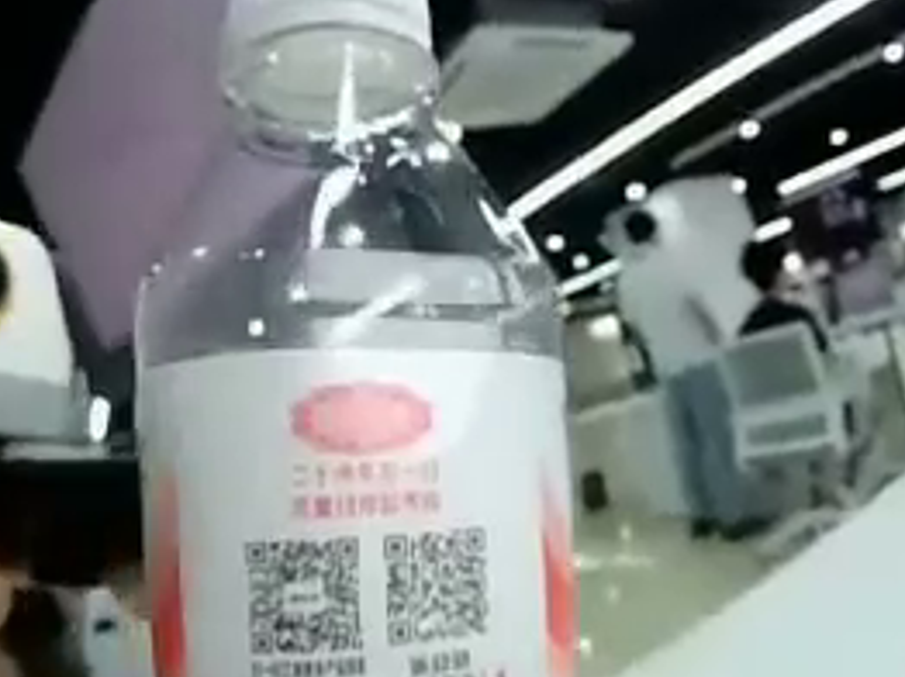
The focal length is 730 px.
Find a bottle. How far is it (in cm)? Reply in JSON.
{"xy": [347, 319], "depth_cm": 7.8}
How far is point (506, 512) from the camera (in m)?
0.082
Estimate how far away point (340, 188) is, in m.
0.084
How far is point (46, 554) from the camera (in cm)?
17.1
